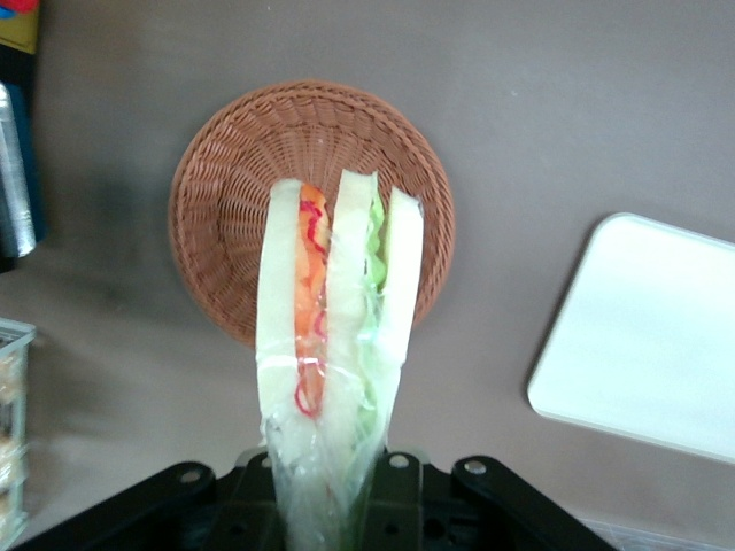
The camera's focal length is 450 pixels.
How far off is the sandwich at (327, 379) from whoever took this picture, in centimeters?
I'd say 11.7 centimeters.
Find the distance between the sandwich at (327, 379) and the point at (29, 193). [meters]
Best guess: 0.473 meters.
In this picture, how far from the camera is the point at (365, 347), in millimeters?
About 123 millimeters.
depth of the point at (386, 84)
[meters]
It's 0.467 meters away.
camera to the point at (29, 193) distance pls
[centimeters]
Depth: 43.9 centimeters.
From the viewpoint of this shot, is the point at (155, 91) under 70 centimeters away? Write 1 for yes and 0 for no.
1
